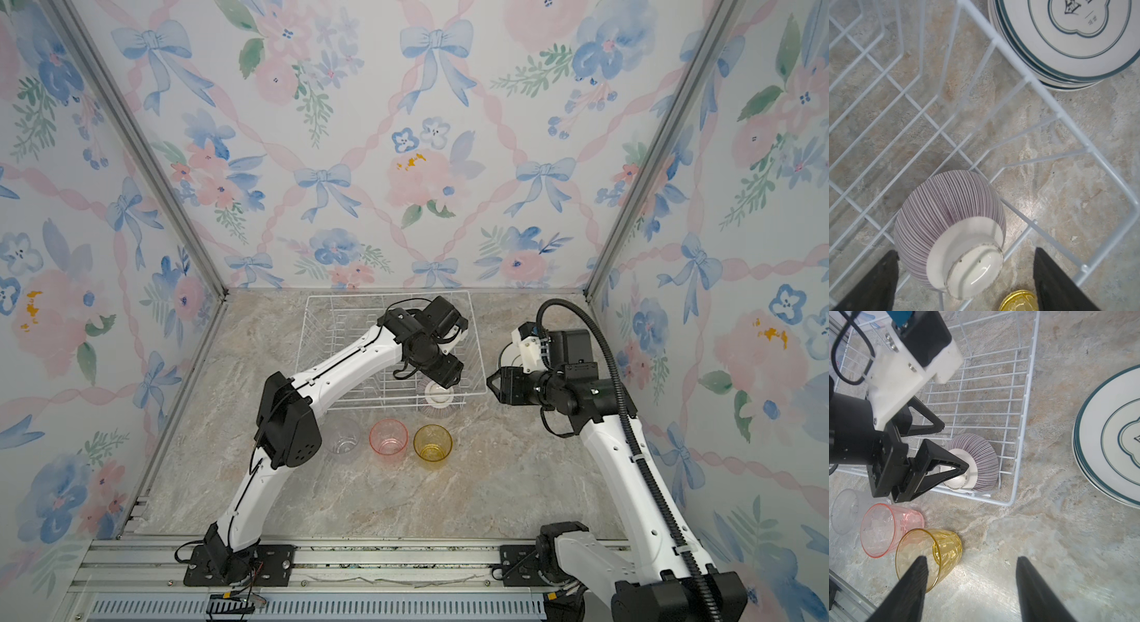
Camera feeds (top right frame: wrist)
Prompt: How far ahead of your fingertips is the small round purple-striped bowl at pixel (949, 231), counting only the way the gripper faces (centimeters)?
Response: 3.3

